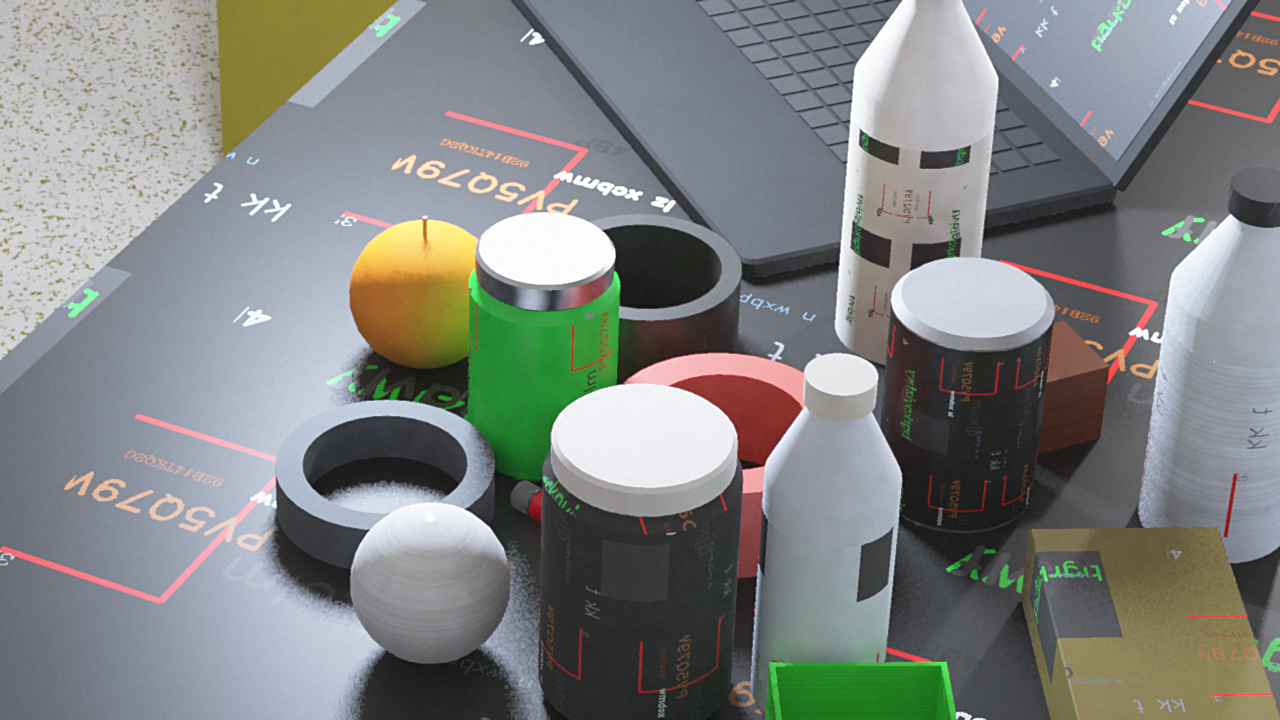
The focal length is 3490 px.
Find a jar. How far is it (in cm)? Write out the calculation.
Position in the image: (538, 332)
Edges: (469, 347), (617, 348)
Apparent size = √((617 − 469)² + (348 − 347)²) = 148 px
Real size ≈ 6.8 cm
Depth = focal length × real size / apparent size = 3490 × 6.8 / 148 = 160.4 cm
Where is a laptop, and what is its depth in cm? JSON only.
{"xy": [787, 89], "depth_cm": 192.3}
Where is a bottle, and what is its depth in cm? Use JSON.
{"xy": [1222, 381], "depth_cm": 155.0}
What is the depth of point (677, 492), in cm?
141.6
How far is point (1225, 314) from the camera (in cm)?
153.5
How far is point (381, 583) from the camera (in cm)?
148.8
